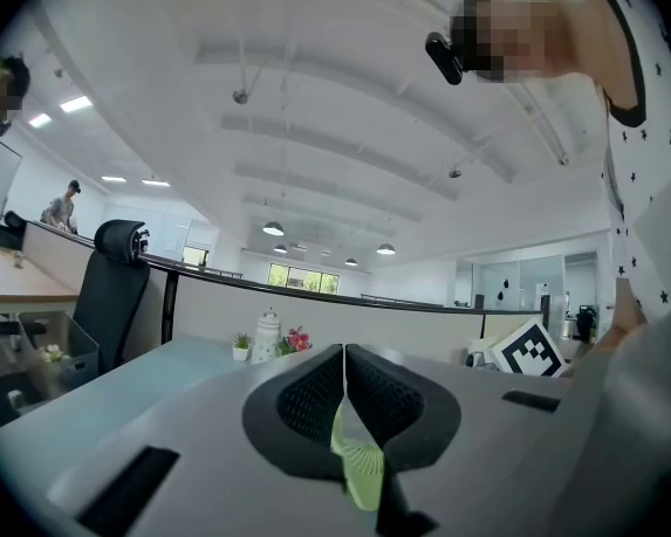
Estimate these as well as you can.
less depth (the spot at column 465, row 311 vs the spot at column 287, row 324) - the spot at column 287, row 324
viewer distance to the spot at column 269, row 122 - 2.5m
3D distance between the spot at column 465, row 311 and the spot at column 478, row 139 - 2.9m
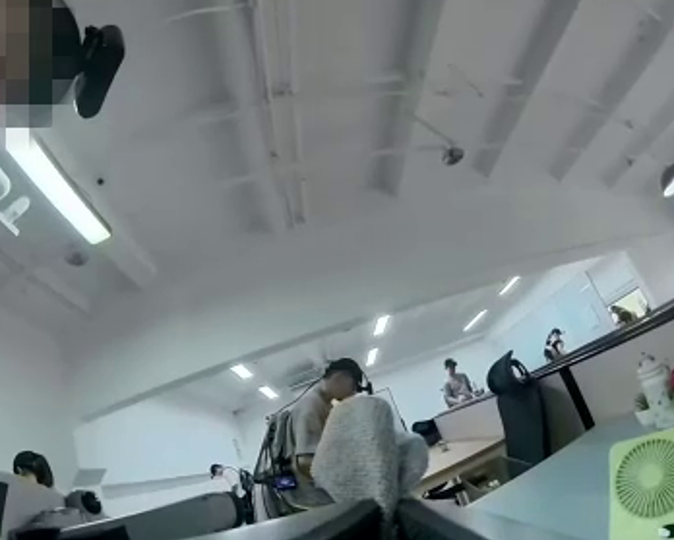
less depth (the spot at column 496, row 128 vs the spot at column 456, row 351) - the spot at column 496, row 128
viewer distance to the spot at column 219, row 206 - 2.8m
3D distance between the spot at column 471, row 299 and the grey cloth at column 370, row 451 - 5.5m
